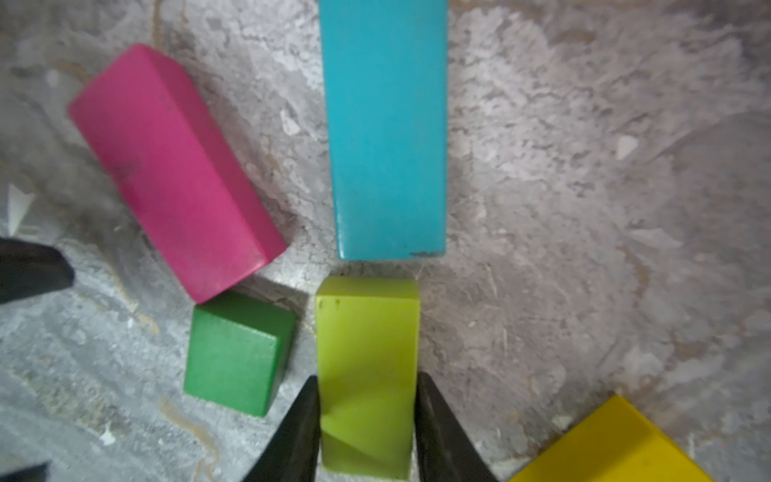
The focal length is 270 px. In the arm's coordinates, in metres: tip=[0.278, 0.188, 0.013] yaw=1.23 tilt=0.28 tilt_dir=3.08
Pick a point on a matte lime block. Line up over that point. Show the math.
Matte lime block: pixel (367, 329)
Spot straight below the gripper: (372, 391)
Offset right in the picture ≈ -0.001 m
Offset up in the picture ≈ 0.029 m
Picture right, in the arm's axes = (cos(yaw), sin(yaw)) = (cos(1.23), sin(1.23)) = (0.334, 0.942)
Picture up, in the arm's axes = (-sin(yaw), cos(yaw)) = (-0.942, 0.334)
Move = offset right × picture right + offset up × picture up = -0.001 × (0.334, 0.942) + 0.029 × (-0.942, 0.334) = (-0.028, 0.009) m
Target = tip + move = (0.278, 0.188) + (-0.028, 0.009) = (0.250, 0.197) m
Distance to move = √((-0.028)² + 0.009²) = 0.029 m
Lined up already (within 0.02 m)? 0.029 ≥ 0.02, so no
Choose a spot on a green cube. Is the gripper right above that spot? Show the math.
Green cube: pixel (234, 355)
Spot straight below the gripper: (372, 391)
Offset right in the picture ≈ -0.043 m
Offset up in the picture ≈ 0.018 m
Picture right, in the arm's axes = (cos(yaw), sin(yaw)) = (cos(1.23), sin(1.23)) = (0.334, 0.942)
Picture up, in the arm's axes = (-sin(yaw), cos(yaw)) = (-0.942, 0.334)
Move = offset right × picture right + offset up × picture up = -0.043 × (0.334, 0.942) + 0.018 × (-0.942, 0.334) = (-0.031, -0.034) m
Target = tip + move = (0.278, 0.188) + (-0.031, -0.034) = (0.247, 0.154) m
Distance to move = √((-0.031)² + (-0.034)²) = 0.046 m
Lined up (within 0.02 m)? 0.046 ≥ 0.02, so no
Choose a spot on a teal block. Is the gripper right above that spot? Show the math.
Teal block: pixel (388, 125)
Spot straight below the gripper: (372, 391)
Offset right in the picture ≈ 0.004 m
Offset up in the picture ≈ 0.080 m
Picture right, in the arm's axes = (cos(yaw), sin(yaw)) = (cos(1.23), sin(1.23)) = (0.334, 0.942)
Picture up, in the arm's axes = (-sin(yaw), cos(yaw)) = (-0.942, 0.334)
Move = offset right × picture right + offset up × picture up = 0.004 × (0.334, 0.942) + 0.080 × (-0.942, 0.334) = (-0.074, 0.030) m
Target = tip + move = (0.278, 0.188) + (-0.074, 0.030) = (0.204, 0.218) m
Distance to move = √((-0.074)² + 0.030²) = 0.080 m
Lined up (within 0.02 m)? 0.080 ≥ 0.02, so no
